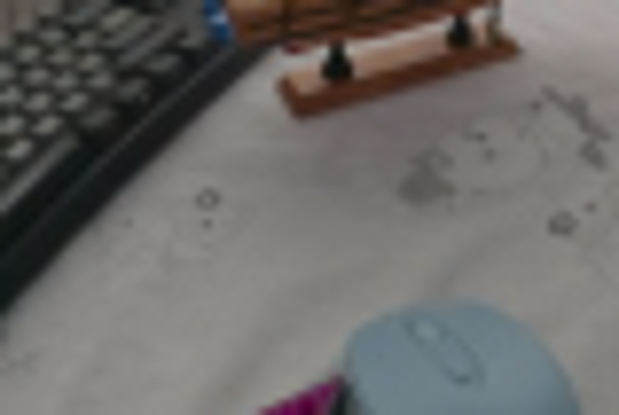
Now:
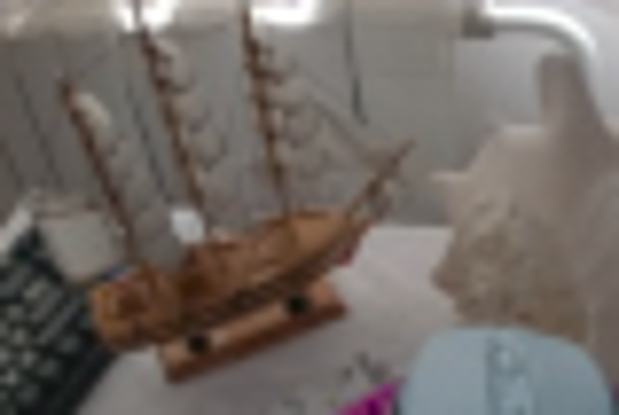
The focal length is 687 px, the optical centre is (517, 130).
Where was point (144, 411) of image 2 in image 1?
[263, 147]
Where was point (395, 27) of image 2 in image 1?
out of view
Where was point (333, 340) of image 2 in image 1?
[508, 76]
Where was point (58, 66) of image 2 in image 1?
out of view
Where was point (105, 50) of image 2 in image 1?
out of view
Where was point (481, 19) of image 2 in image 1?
out of view
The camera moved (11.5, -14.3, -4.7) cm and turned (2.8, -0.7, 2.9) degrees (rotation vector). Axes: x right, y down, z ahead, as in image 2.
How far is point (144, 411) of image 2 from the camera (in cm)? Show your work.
Match in image 1: (263, 147)
Lens distortion: too large to triangulate
Depth ≈ 34.8 cm
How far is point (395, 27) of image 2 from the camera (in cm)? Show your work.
Match in image 1: out of view, so can't triangulate
Depth ≈ 59.3 cm
